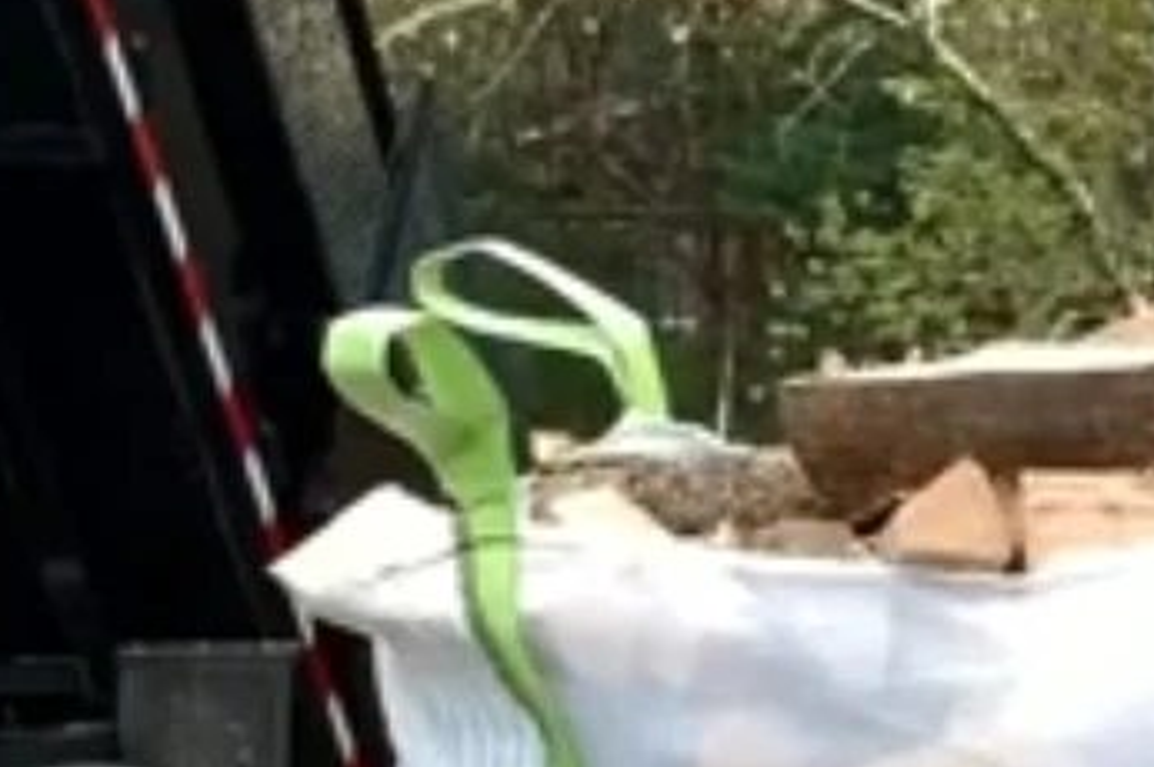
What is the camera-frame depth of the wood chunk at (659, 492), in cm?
425.4
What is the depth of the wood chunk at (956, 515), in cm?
388.1
